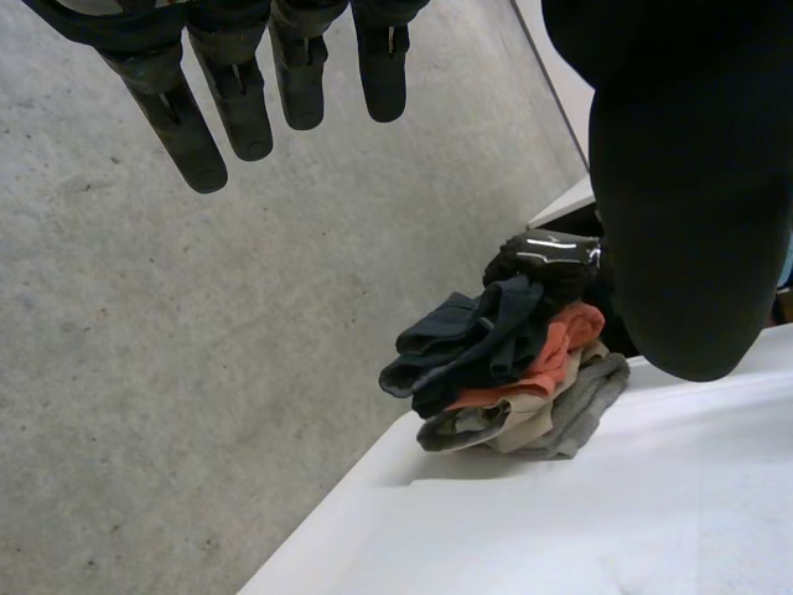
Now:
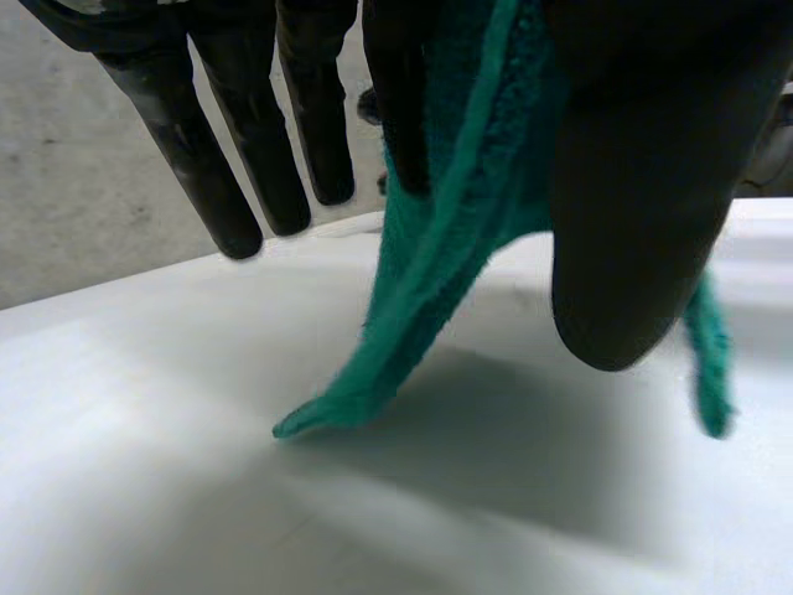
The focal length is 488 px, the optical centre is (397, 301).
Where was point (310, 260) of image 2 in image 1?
[392, 552]
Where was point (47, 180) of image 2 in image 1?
[123, 566]
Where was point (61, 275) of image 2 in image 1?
out of view
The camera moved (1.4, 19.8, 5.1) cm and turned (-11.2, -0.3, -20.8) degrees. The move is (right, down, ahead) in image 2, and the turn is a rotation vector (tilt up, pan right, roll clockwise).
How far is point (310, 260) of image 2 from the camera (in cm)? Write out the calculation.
In image 1: (392, 552)
Lens distortion: small
With the camera's turn undone = (392, 552) rotated by (11.2, 0.3, 20.8) degrees = (329, 427)
Parallax in y = 427 − 260 = 167 px
Pixels from centre = 427 − 301 = 126 px
Depth = (focal length × move down − pixels from centre × move ahead) / parallax = (488 × 19.8 − 126 × 5.1) / 167 = (9662.4 − 642.6) / 167 = 9019.8 / 167 = 54.0 cm
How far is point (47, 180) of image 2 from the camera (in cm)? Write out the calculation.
In image 1: (123, 566)
Lens distortion: small
With the camera's turn undone = (123, 566) rotated by (11.2, 0.3, 20.8) degrees = (88, 351)
Parallax in y = 351 − 180 = 171 px
Pixels from centre = 351 − 301 = 50 px
Depth = (focal length × move down − pixels from centre × move ahead) / parallax = (488 × 19.8 − 50 × 5.1) / 171 = (9662.4 − 255) / 171 = 9407.4 / 171 = 55.0 cm
